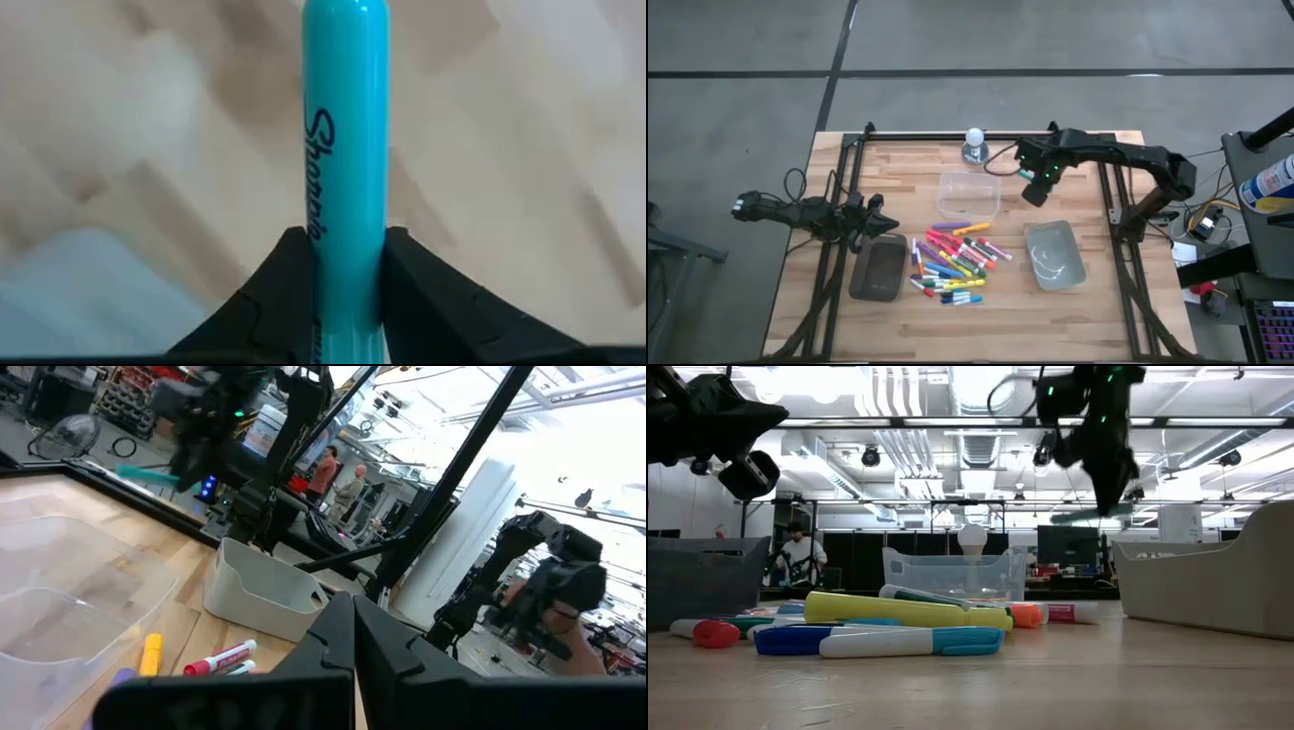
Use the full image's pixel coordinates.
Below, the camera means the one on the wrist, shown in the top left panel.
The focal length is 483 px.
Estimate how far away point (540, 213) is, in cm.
25.5
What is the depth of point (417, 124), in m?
0.240
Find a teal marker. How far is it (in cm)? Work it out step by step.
Location: (342, 191)
Opposite edges: (307, 176), (388, 176)
Apparent size = 388 - 307 = 81 px
True size ~ 1.6 cm
Distance = focal length * true size / apparent size = 483 * 1.6 / 81 = 9.5 cm
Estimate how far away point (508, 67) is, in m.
0.235
